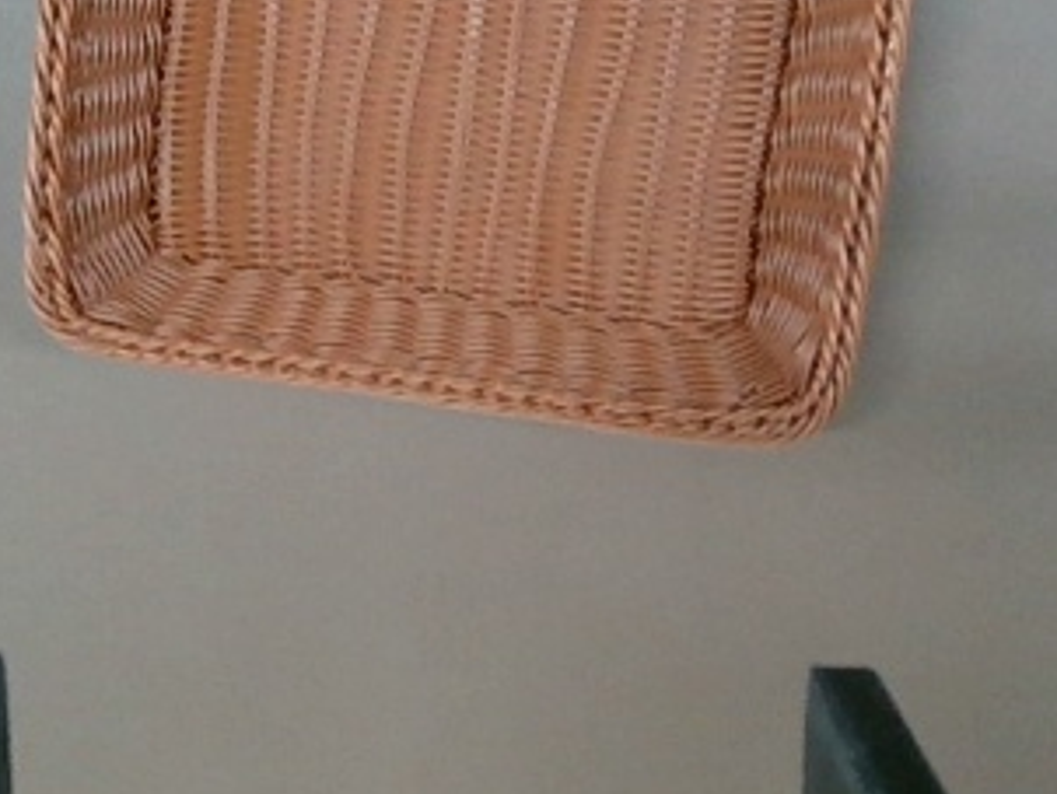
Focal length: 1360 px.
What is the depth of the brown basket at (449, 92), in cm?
54.5
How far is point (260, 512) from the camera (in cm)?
63.4
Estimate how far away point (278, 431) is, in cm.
62.8
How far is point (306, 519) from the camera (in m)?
0.63
